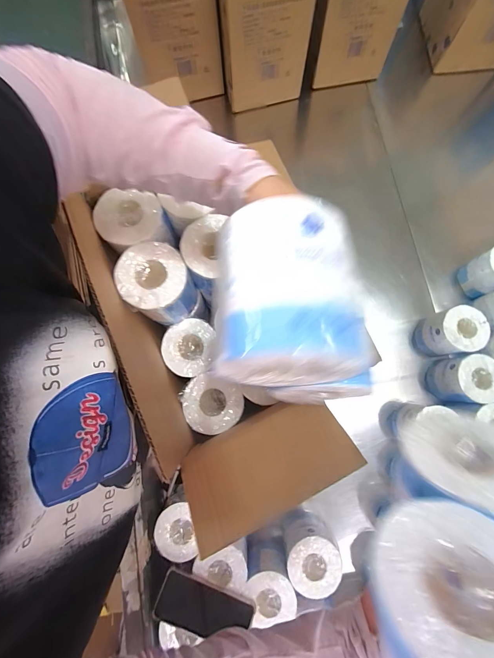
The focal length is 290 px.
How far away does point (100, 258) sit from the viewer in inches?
16.31

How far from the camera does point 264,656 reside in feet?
0.834

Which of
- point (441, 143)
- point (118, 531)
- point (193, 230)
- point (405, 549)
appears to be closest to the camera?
point (405, 549)

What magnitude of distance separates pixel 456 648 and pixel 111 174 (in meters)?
0.416

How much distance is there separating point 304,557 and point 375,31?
3.989ft

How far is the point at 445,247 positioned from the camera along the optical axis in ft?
2.461

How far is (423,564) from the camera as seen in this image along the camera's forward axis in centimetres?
17.6

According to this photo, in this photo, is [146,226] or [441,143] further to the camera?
[441,143]

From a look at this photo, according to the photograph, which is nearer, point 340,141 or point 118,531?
point 118,531

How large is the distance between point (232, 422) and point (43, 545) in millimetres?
283

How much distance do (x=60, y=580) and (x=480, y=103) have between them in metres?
1.510

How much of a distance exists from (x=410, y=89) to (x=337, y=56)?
1.171 ft

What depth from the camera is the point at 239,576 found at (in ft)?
1.750

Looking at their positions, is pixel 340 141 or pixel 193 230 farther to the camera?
pixel 340 141

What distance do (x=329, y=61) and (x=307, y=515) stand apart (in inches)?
45.39

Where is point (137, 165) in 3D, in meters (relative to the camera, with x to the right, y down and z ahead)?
(-0.104, -0.156, 0.275)

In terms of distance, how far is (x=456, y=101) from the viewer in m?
0.969

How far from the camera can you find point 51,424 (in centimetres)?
20.1

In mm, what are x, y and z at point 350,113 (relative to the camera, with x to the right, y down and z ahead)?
(334, -701, 914)

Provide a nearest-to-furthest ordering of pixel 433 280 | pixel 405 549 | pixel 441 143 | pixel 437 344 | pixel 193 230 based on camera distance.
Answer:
1. pixel 405 549
2. pixel 193 230
3. pixel 437 344
4. pixel 433 280
5. pixel 441 143

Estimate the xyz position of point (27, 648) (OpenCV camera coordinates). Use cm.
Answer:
(-13.4, 19.5, 18.4)

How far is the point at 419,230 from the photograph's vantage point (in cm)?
75.0

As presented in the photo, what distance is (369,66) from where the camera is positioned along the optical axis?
79.4 cm
